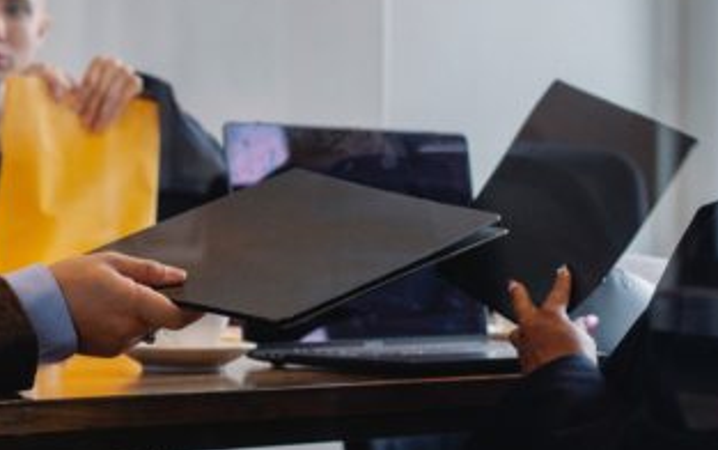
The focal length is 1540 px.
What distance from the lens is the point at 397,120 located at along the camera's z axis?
1899 millimetres

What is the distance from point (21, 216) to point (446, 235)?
50cm

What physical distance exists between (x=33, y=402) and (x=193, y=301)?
0.49 ft

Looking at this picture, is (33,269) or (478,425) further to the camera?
(478,425)

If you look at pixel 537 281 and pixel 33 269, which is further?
pixel 537 281

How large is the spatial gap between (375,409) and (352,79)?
935mm

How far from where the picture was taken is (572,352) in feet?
4.05

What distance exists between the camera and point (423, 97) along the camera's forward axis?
1.89 metres

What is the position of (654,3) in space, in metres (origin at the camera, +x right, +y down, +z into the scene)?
(0.30, -0.23, 1.63)

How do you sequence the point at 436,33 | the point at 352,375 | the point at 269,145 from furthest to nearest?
the point at 436,33
the point at 269,145
the point at 352,375

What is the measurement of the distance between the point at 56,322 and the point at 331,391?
230 millimetres

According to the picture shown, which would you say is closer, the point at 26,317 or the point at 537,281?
the point at 26,317

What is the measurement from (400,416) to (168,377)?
7.6 inches

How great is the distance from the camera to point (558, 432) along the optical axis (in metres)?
1.23

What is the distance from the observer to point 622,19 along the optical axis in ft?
5.50

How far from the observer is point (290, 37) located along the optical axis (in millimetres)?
2159

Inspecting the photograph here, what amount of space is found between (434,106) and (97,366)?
69 cm

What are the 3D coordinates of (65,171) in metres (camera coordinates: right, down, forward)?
(-0.28, -0.05, 1.46)

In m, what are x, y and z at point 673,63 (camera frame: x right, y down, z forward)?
(0.31, -0.16, 1.58)

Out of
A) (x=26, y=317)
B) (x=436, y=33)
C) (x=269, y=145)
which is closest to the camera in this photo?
(x=26, y=317)

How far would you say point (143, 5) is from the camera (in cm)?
214

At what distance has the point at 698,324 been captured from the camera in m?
1.24

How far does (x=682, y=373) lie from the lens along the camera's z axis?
3.96 ft
